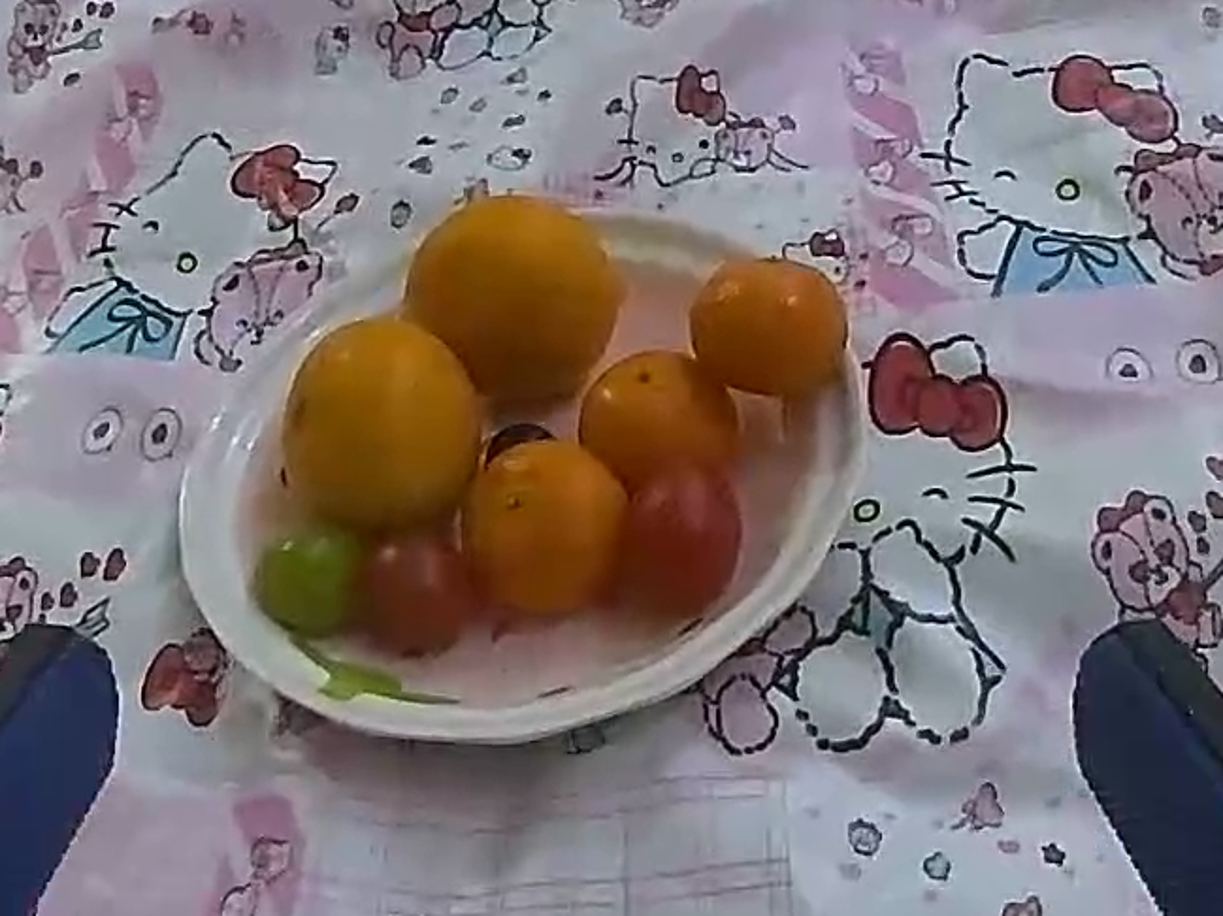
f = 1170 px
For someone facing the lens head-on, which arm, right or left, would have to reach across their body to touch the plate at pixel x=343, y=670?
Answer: Left.
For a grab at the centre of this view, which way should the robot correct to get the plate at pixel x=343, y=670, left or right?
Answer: Left.
